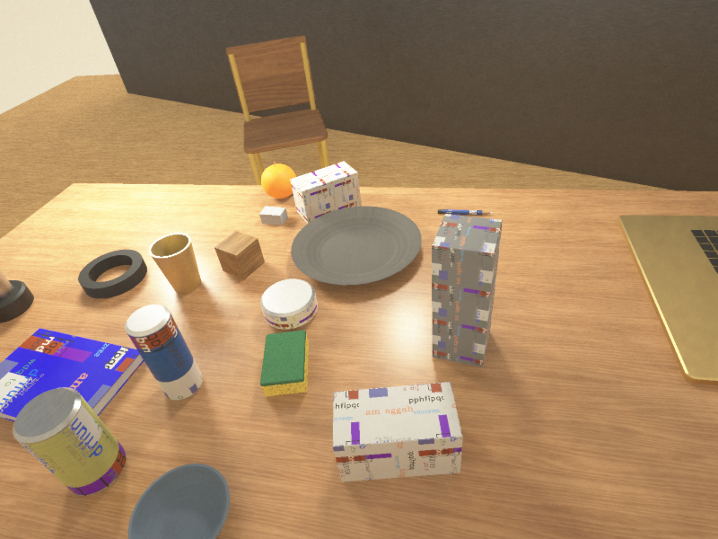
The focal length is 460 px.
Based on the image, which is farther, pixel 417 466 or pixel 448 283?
pixel 448 283

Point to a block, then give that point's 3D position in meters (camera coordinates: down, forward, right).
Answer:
(240,254), at (-0.025, 0.782, -0.200)

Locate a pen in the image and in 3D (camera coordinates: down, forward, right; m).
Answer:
(463,212), at (-0.109, 0.887, 0.200)

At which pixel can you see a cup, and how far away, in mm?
(178,263), 747 mm

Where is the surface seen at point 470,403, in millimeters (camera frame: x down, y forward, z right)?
(166, 574, 138)

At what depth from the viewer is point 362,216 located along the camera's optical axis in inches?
35.34

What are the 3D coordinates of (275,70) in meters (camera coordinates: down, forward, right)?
(-1.082, 2.524, -0.457)

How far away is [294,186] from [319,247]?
0.465 ft

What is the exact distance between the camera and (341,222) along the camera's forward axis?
2.935 feet

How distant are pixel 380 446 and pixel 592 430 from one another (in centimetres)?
25.4

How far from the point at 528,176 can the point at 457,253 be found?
2478 mm

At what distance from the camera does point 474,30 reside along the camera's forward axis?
8.484ft

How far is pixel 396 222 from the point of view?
86.8cm

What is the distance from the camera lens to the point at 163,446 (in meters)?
0.57

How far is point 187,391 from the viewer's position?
61.5 centimetres

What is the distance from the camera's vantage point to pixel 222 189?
1074 millimetres

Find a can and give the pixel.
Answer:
(289,304)

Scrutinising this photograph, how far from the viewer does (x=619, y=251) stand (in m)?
0.76

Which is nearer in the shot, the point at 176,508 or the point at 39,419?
the point at 39,419

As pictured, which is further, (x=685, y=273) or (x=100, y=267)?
(x=100, y=267)

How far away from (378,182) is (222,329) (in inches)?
89.70
